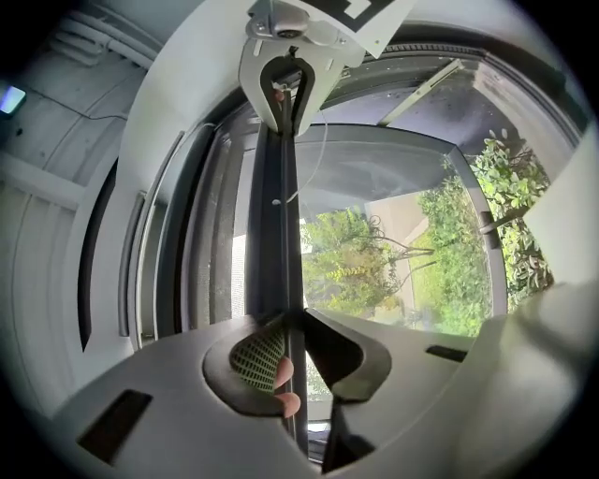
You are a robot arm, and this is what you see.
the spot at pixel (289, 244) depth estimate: 4.6 in
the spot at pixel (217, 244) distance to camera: 10.2 in
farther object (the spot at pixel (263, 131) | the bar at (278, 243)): The spot at pixel (263, 131)
